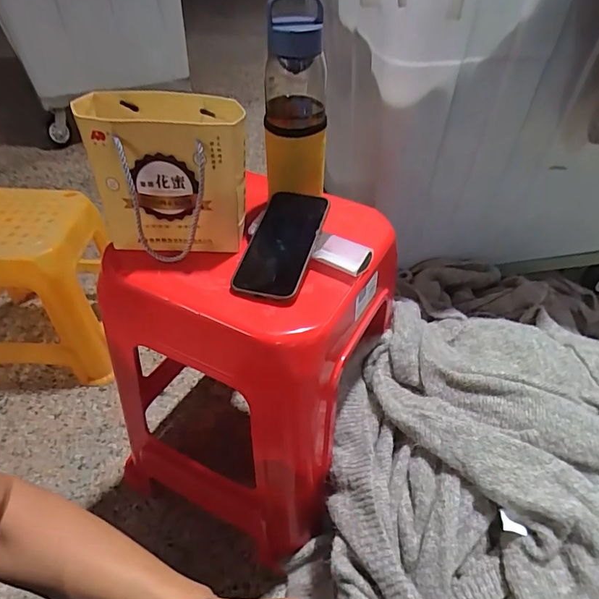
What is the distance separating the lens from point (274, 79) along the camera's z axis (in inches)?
20.66

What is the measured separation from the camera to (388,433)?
0.604 m

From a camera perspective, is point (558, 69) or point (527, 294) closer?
point (558, 69)

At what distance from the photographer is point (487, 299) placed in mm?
877

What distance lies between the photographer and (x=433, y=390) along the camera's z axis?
0.611m

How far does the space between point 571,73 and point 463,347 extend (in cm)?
44.9

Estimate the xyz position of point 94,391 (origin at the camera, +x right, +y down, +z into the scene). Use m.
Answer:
(-0.450, 0.206, 0.944)

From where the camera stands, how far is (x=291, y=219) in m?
0.530

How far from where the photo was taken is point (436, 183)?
91.1cm

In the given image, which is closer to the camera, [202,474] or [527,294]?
[202,474]

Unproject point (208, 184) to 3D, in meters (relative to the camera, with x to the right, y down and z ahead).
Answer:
(-0.095, -0.117, 0.477)

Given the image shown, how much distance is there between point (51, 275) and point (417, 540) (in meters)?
0.751

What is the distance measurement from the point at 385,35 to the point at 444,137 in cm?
18.8

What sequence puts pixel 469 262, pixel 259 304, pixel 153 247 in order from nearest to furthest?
pixel 259 304, pixel 153 247, pixel 469 262

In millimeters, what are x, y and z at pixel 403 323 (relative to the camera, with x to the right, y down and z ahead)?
(166, 42, 694)

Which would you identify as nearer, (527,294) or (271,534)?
(271,534)

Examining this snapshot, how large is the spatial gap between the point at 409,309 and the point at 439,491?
1.003ft

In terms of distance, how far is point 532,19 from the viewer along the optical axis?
65.2 cm

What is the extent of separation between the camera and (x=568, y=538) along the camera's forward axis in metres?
0.478

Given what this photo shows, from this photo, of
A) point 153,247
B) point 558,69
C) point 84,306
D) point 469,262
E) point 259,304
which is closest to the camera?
point 259,304

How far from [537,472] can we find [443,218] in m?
0.613

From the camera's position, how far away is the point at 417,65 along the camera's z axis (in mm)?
675

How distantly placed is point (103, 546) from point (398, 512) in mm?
362
